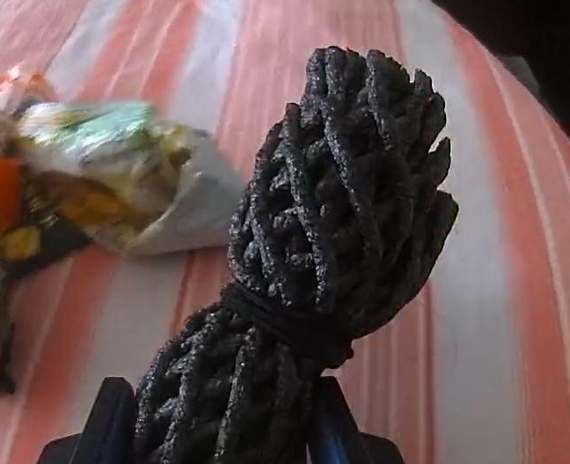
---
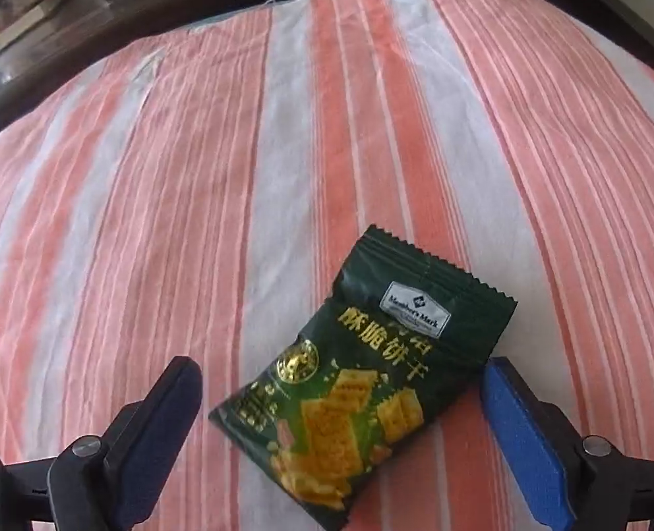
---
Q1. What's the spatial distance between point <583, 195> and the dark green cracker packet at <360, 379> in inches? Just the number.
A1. 4.2

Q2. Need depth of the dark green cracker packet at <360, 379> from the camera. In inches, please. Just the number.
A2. 4.3

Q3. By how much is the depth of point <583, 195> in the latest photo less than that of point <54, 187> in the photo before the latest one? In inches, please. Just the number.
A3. 1.8

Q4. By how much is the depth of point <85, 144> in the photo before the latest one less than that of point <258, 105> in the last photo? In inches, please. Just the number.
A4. 1.5

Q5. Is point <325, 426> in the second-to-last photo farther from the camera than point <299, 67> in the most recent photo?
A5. No.

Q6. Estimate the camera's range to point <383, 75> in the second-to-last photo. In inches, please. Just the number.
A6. 4.7

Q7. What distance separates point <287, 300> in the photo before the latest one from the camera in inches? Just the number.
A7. 4.3

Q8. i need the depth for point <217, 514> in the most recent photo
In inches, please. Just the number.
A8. 4.3

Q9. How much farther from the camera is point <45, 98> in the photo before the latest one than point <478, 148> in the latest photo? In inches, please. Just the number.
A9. 2.7

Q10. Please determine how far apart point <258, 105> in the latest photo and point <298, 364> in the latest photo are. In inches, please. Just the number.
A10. 5.7

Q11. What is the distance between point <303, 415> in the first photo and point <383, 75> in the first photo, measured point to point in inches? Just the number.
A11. 3.0

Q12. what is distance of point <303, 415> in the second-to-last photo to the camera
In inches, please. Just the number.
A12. 4.1

